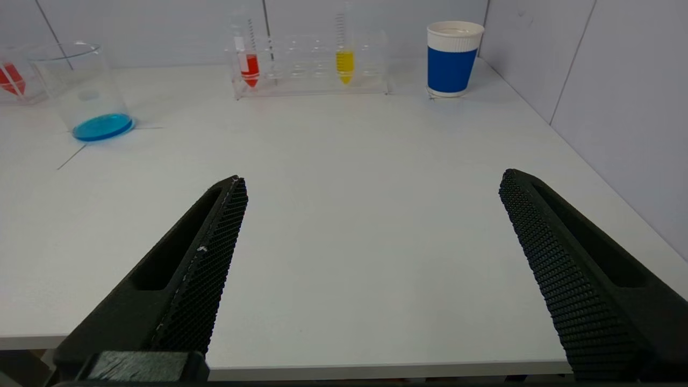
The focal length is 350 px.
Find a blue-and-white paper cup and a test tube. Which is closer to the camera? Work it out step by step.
Blue-and-white paper cup: pixel (454, 36), depth ≈ 45.6 cm
Test tube: pixel (345, 63), depth ≈ 51.4 cm
Depths: 45.6 < 51.4
Closer: blue-and-white paper cup
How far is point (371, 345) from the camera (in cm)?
22.6
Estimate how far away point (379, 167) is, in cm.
38.4
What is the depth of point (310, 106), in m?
0.511
